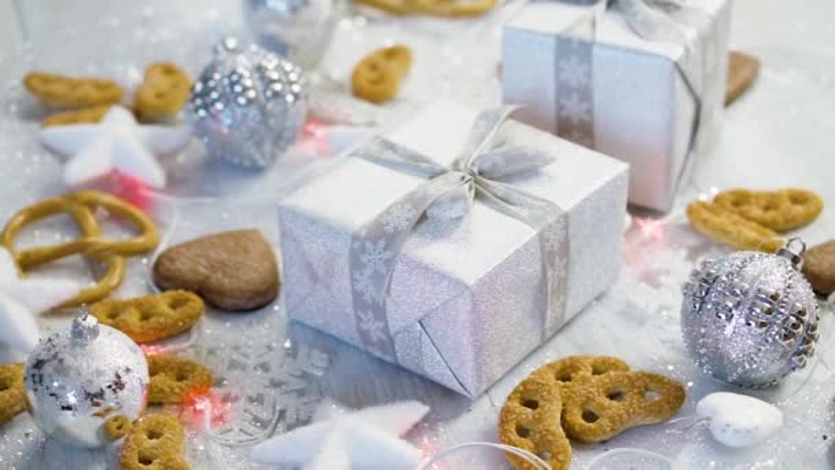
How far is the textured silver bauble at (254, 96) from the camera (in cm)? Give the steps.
Opposite edges: (274, 53), (220, 159)
Real span ≈ 5.9 cm
Span in the image = √((274 - 220)² + (159 - 53)²) = 119 px
Focal length ≈ 2010 px
Distance = focal length × real span / span in the image = 2010 × 5.9 / 119 = 99.7 cm
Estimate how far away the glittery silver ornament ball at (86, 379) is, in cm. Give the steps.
Opposite edges: (86, 312), (86, 447)
Real span ≈ 5.5 cm
Span in the image = 447 - 312 = 135 px
Distance = focal length × real span / span in the image = 2010 × 5.5 / 135 = 81.9 cm
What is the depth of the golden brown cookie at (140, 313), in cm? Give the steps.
Opposite edges: (99, 321), (205, 307)
Real span ≈ 4.8 cm
Span in the image = √((205 - 99)² + (321 - 307)²) = 107 px
Distance = focal length × real span / span in the image = 2010 × 4.8 / 107 = 90.2 cm
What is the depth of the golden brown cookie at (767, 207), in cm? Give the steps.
Opposite edges: (712, 201), (823, 201)
Real span ≈ 5.3 cm
Span in the image = 823 - 712 = 111 px
Distance = focal length × real span / span in the image = 2010 × 5.3 / 111 = 96.0 cm
